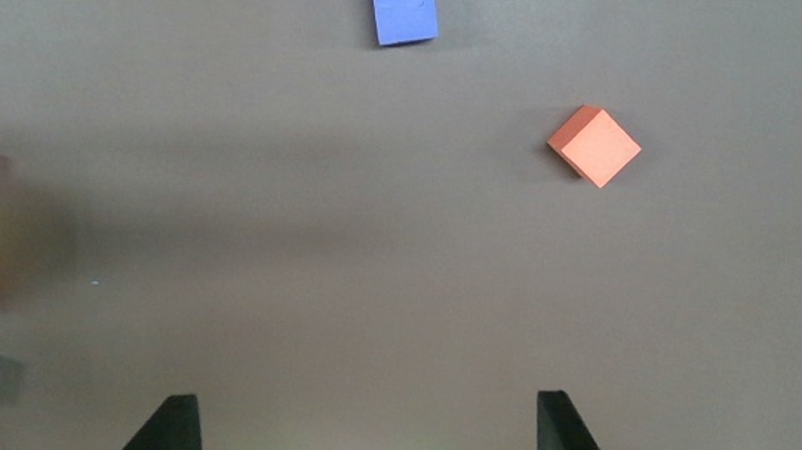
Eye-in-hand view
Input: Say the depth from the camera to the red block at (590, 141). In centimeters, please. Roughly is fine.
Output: Close to 59 cm.
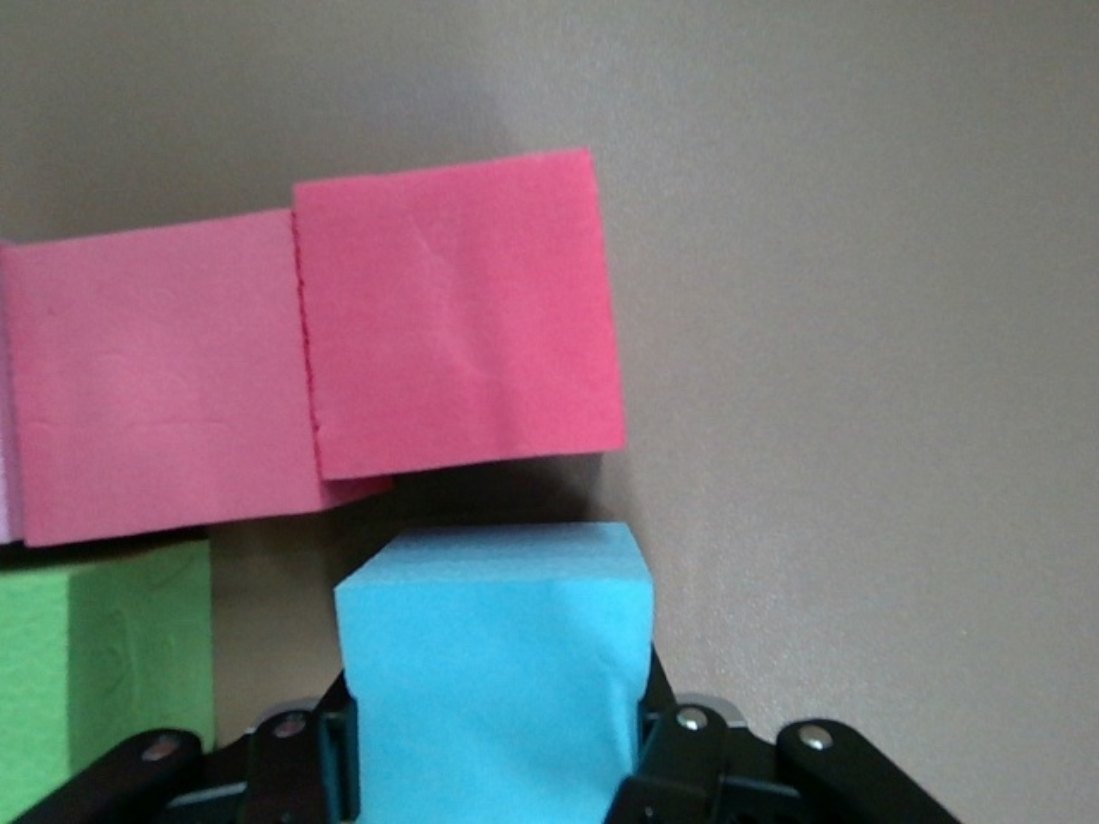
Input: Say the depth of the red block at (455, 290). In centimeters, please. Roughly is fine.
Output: Close to 13 cm.
